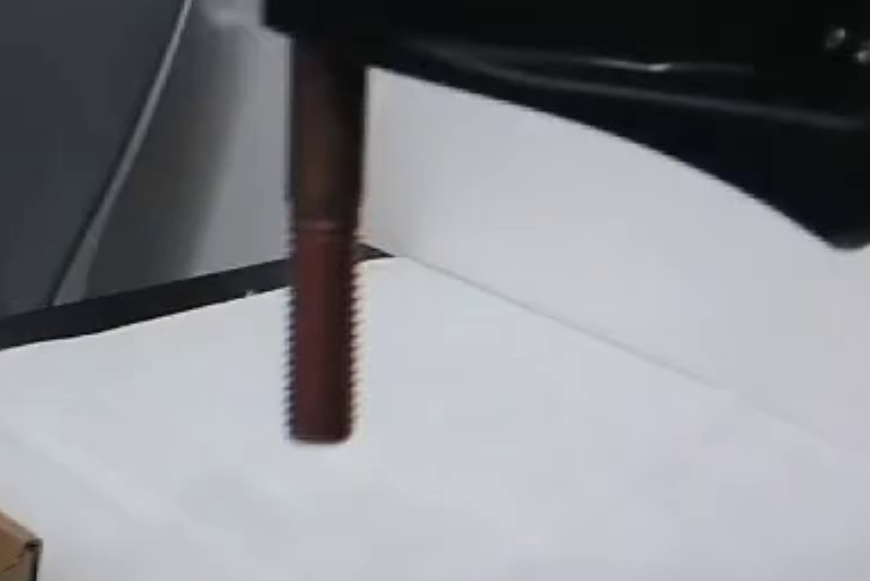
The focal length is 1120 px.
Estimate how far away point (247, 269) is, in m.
0.746
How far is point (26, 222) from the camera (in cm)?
89.0
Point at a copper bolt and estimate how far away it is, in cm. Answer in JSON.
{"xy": [326, 121], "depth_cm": 12.5}
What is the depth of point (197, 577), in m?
0.442
